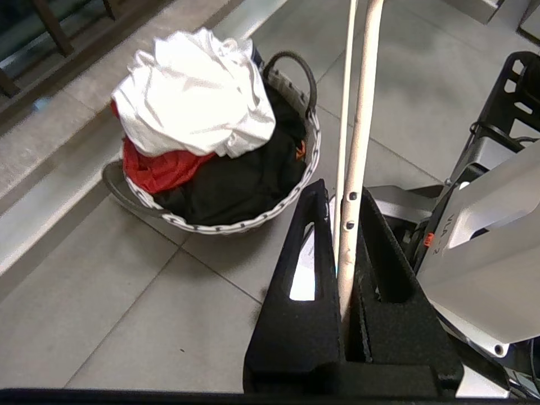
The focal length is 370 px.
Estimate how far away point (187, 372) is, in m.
0.835
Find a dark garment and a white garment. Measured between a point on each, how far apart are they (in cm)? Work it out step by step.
Dark garment: at (237, 187), depth ≈ 66.5 cm
White garment: at (192, 100), depth ≈ 58.9 cm
Offset in the image plane ≈ 14.9 cm
Depth offset = 66.5 - 58.9 = 7.6 cm
Distance = sqrt(offset in the image plane^2 + depth offset^2) = sqrt(14.9^2 + 7.6^2) = 16.7 cm
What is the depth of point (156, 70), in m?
0.565
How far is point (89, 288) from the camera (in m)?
0.868
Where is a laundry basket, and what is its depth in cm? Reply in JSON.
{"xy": [302, 102], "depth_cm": 73.5}
